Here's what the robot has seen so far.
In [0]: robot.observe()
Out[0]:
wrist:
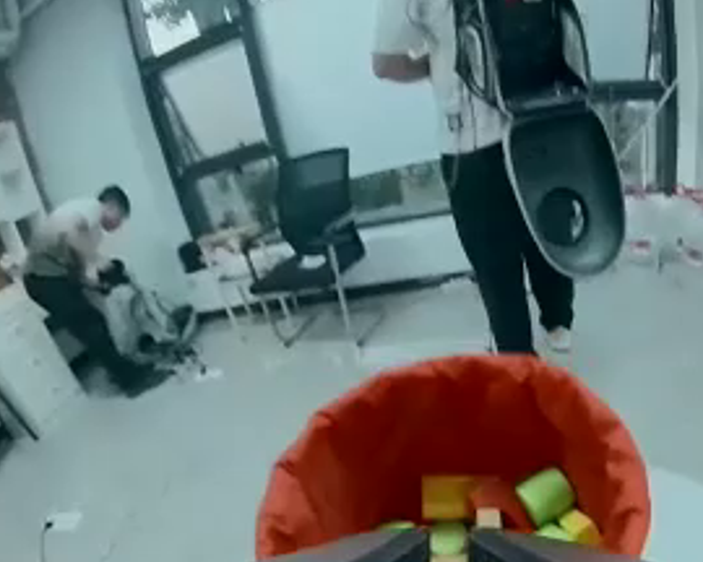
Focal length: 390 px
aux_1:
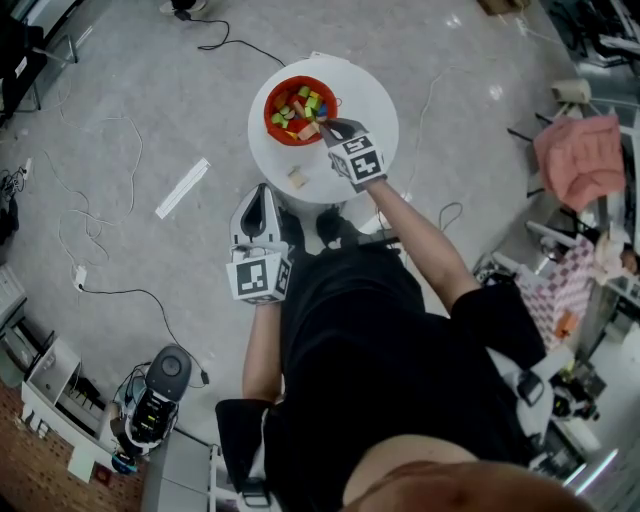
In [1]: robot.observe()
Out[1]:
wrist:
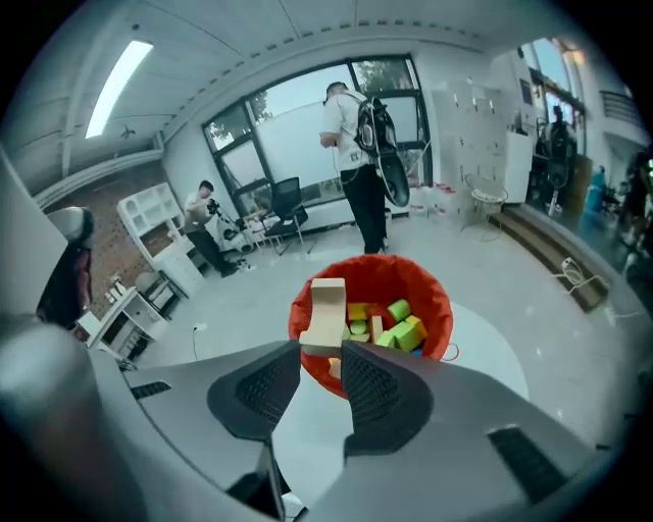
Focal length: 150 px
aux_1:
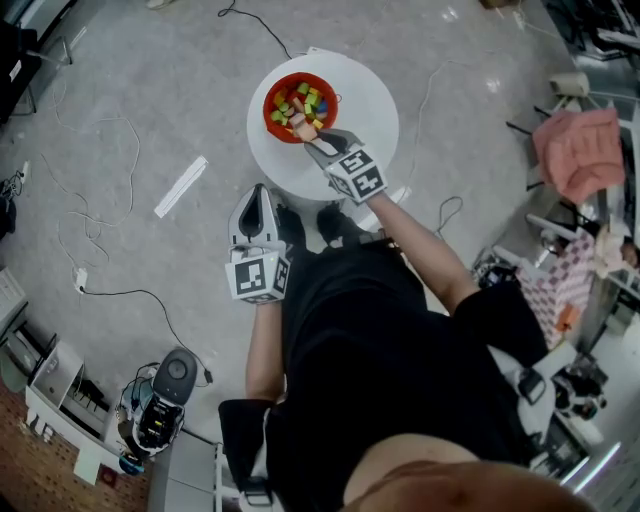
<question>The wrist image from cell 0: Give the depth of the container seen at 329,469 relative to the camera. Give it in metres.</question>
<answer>Roughly 0.21 metres.</answer>
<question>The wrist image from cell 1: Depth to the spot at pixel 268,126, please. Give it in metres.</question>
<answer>1.79 metres from the camera.</answer>
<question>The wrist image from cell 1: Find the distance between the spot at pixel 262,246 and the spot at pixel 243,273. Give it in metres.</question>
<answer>Around 0.79 metres.</answer>
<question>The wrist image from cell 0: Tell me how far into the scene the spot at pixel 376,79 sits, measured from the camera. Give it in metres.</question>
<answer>The depth is 2.34 metres.</answer>
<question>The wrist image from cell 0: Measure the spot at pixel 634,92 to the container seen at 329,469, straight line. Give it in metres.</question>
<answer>About 2.69 metres, straight-line.</answer>
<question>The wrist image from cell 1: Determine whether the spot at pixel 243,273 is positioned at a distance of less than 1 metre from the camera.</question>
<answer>no</answer>
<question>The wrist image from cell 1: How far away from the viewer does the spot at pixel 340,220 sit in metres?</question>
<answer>Looks like 2.34 metres.</answer>
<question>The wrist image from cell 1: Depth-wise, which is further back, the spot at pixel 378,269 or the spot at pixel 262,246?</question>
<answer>Probably the spot at pixel 262,246.</answer>
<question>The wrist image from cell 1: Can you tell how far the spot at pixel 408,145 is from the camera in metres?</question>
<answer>Estimated at 1.75 metres.</answer>
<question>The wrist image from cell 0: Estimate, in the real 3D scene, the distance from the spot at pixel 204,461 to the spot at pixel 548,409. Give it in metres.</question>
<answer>approx 1.61 metres</answer>
